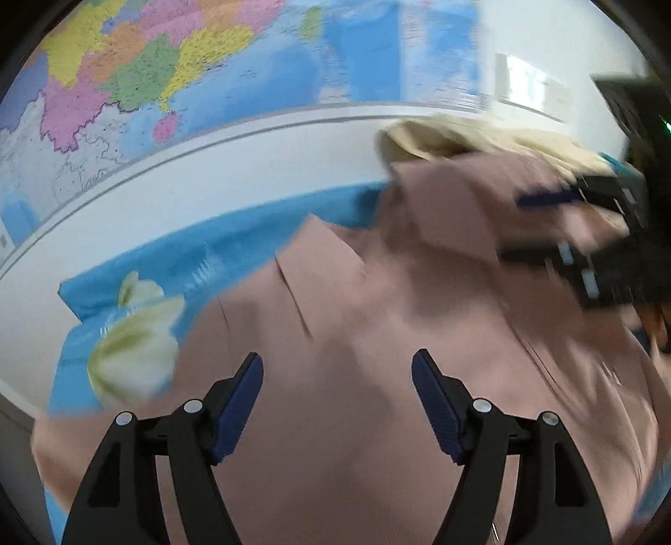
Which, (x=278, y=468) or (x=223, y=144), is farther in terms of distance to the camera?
(x=223, y=144)

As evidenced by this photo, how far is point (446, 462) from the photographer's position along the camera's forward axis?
0.131 metres

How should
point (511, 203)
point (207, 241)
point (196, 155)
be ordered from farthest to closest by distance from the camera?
point (207, 241)
point (196, 155)
point (511, 203)

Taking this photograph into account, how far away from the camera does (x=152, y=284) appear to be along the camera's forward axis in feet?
1.052

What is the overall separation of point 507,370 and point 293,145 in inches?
12.82

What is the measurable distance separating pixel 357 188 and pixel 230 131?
0.185m

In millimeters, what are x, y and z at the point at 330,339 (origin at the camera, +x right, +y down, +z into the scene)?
(-4, 42, 189)

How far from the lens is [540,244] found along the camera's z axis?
0.375 ft

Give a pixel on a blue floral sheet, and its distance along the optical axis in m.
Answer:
(176,259), 0.318 m

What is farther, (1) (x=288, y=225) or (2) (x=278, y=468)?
(1) (x=288, y=225)

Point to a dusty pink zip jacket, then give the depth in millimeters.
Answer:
(356, 335), 191 millimeters

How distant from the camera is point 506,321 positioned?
198mm

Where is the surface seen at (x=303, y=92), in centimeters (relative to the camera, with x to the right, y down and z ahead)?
(-3.7, -21.7, 23.3)

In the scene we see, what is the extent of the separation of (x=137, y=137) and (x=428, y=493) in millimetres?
439

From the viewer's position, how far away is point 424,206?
0.729ft

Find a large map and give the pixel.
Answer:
(209, 63)

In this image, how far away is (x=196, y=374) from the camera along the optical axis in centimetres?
17.9

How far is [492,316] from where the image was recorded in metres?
0.201

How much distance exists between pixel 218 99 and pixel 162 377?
31.7cm

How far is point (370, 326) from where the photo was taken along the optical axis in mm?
195
